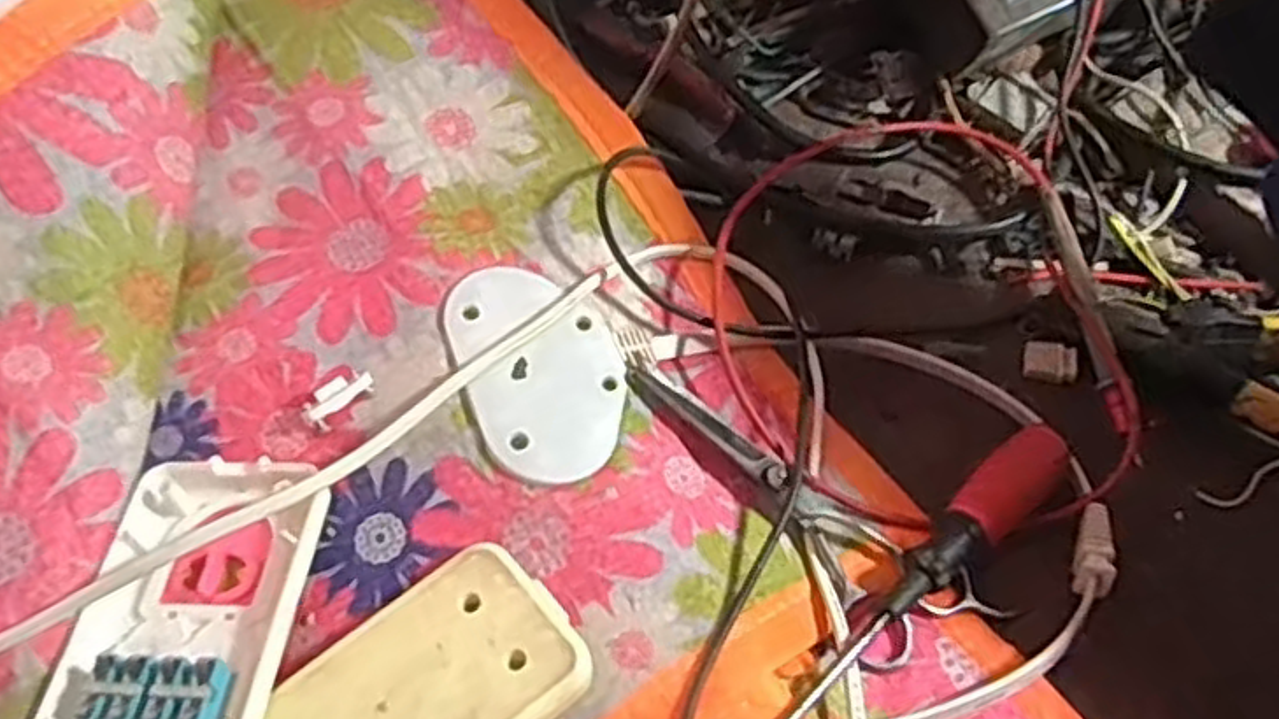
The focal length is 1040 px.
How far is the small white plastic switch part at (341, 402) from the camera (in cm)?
34.2
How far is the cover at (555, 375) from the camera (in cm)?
34.9
